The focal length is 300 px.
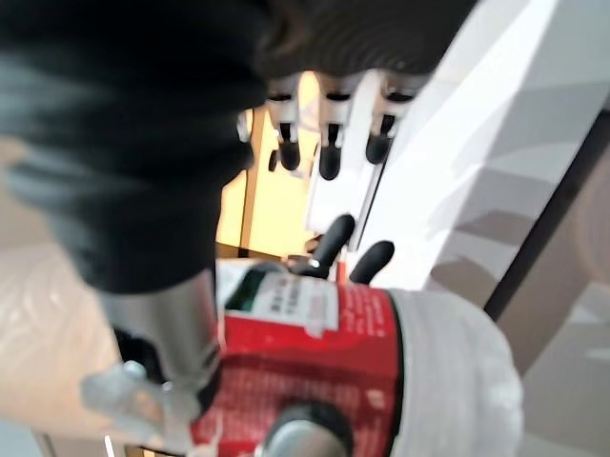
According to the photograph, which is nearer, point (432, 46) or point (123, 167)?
point (123, 167)

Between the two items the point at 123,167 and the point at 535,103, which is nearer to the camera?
the point at 123,167

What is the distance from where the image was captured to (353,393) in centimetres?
9.8

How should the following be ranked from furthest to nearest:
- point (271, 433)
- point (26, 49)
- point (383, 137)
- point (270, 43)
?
point (383, 137)
point (271, 433)
point (270, 43)
point (26, 49)

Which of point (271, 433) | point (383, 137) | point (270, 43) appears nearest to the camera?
point (270, 43)

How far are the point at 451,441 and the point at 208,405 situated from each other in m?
0.079

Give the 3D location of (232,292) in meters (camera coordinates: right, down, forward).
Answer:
(-0.022, 0.019, 0.112)

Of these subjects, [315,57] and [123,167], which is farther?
[315,57]

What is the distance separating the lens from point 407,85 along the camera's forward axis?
103mm

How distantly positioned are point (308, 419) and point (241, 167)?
0.241 ft

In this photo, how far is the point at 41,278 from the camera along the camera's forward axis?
10.7 centimetres

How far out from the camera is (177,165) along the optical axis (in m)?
0.054

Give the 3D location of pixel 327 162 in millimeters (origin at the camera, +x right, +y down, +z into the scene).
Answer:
(21, -46, 171)

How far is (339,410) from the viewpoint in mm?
94

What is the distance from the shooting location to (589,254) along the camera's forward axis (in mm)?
199

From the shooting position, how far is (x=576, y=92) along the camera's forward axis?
156 millimetres

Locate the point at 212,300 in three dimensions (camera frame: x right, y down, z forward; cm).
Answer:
(-2.0, 1.5, 7.8)

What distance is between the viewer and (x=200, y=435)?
0.101 metres

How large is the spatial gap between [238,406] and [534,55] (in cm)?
21.3

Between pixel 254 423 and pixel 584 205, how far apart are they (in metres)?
0.227

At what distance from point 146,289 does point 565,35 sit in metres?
0.217

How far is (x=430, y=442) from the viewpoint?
0.317 feet

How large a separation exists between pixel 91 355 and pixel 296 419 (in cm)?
6.9
